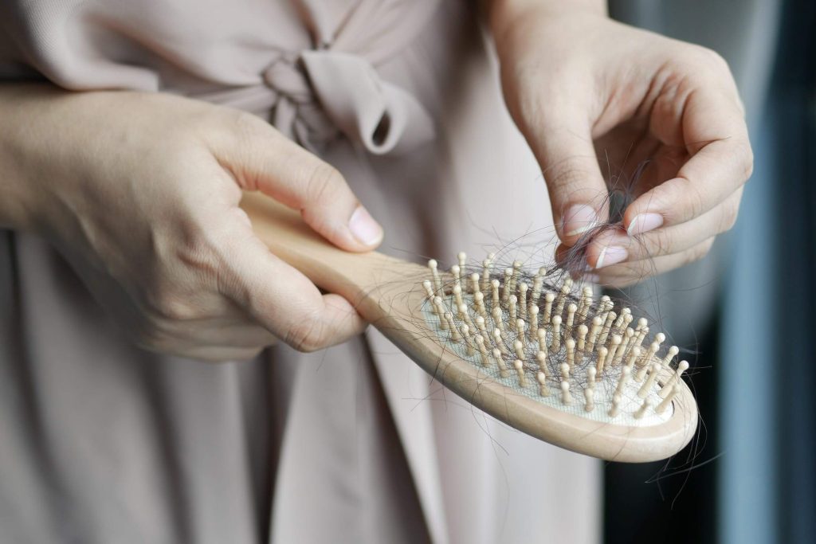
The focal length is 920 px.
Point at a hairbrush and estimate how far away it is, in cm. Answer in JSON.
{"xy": [509, 340], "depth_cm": 32.9}
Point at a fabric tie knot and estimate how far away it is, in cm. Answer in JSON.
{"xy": [344, 103], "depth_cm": 36.8}
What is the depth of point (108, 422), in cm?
38.7
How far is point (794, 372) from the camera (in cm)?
49.8
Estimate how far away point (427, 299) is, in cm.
34.8
